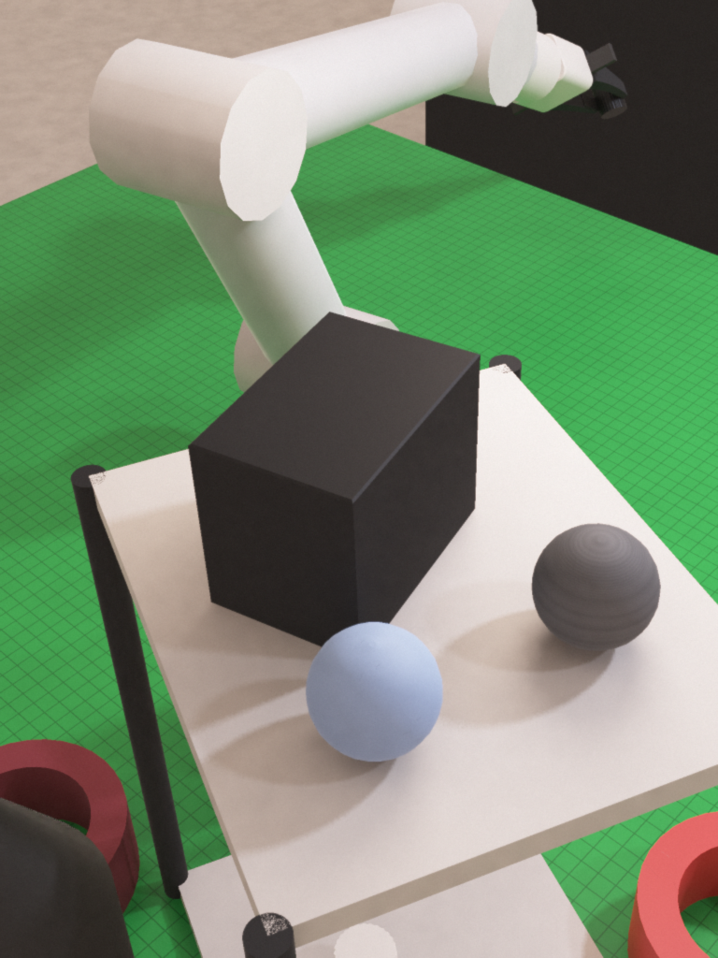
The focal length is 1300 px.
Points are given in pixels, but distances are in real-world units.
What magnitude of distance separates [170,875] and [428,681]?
0.36m

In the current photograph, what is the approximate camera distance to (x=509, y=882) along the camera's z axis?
69.6 cm

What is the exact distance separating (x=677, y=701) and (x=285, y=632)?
0.14 m

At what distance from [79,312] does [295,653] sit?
789 millimetres

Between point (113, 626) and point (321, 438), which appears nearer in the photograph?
point (321, 438)

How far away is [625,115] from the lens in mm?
2348

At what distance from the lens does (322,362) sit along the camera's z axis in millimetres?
453

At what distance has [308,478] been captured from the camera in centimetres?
40.5

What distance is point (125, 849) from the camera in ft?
2.27

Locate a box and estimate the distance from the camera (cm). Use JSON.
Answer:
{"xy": [337, 477], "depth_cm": 40.4}

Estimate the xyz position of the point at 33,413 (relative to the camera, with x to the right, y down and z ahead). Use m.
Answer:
(-0.265, -0.054, 1.056)

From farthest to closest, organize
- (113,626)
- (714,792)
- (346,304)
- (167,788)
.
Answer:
1. (346,304)
2. (714,792)
3. (167,788)
4. (113,626)

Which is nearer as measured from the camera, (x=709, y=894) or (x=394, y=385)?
(x=394, y=385)

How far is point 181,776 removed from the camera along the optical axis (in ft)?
2.53

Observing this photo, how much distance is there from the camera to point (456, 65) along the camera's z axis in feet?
2.99

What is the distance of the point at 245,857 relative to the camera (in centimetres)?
38.5

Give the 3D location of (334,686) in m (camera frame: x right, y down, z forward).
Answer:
(-0.007, 0.062, 0.388)

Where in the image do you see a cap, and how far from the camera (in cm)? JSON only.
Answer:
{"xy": [609, 104], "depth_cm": 121.7}

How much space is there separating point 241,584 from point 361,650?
0.07 meters
